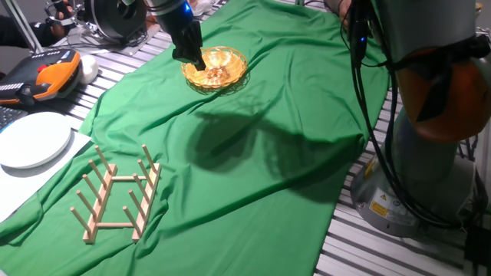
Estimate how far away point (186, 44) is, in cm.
76.5
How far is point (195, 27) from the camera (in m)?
0.810
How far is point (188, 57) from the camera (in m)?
0.767
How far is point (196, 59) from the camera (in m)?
0.807
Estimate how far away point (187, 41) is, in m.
0.769
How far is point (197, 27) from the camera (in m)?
0.814
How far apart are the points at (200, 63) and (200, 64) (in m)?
0.002
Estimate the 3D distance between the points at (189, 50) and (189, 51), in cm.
0.5
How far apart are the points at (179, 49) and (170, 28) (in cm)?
4.5
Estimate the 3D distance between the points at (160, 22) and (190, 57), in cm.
9.6
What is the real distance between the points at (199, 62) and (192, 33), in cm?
6.9
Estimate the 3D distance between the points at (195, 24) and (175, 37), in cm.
9.2
